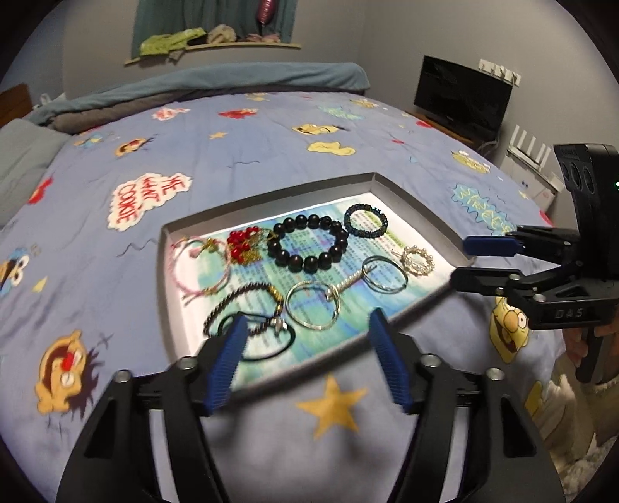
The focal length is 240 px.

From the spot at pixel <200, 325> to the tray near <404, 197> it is 28 centimetres.
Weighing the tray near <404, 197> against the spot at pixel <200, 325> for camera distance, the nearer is the spot at pixel <200, 325>.
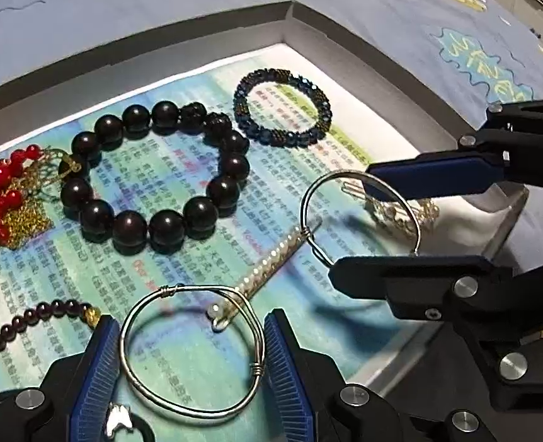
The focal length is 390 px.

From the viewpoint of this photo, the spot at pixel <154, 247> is 15 centimetres away.
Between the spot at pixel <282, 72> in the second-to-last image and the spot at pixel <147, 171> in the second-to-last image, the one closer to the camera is the spot at pixel <147, 171> in the second-to-last image.
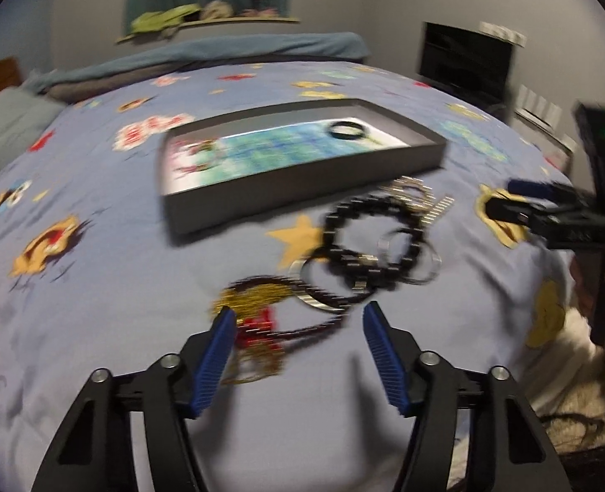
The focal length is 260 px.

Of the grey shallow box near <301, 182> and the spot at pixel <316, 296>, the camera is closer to the spot at pixel <316, 296>.
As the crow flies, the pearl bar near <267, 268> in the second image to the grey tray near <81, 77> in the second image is 13 centimetres.
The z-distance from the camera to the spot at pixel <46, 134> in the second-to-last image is 17 centimetres.
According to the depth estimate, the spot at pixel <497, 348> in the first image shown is 18 centimetres from the camera.
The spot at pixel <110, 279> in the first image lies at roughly 20 centimetres from the camera.
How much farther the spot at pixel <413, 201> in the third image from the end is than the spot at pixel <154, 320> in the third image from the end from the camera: 11 centimetres.
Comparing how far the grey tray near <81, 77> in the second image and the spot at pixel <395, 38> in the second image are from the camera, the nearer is the grey tray near <81, 77> in the second image.
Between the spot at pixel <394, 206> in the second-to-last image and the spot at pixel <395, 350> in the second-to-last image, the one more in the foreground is the spot at pixel <395, 350> in the second-to-last image.
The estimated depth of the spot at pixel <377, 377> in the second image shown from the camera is 13 centimetres.
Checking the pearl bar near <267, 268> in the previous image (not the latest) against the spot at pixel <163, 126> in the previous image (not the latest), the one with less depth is the pearl bar near <267, 268> in the previous image (not the latest).
